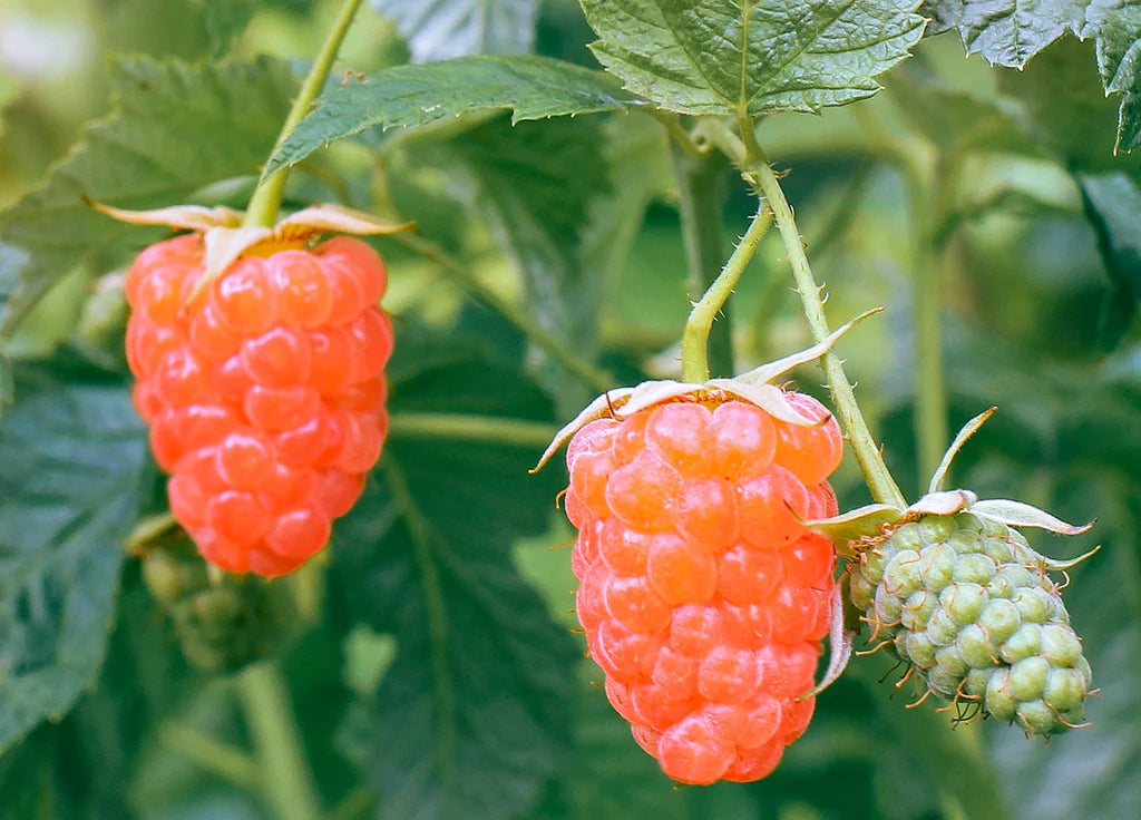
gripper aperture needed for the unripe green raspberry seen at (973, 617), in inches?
0.5 in.
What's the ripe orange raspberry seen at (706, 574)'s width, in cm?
1.8 cm.
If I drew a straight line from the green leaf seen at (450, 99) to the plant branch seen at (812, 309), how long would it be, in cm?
3.3 cm.
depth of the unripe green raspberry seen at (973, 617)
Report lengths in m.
0.142 m.
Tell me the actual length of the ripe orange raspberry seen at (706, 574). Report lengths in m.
0.028 m.
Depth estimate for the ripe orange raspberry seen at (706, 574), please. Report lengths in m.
0.146 m.
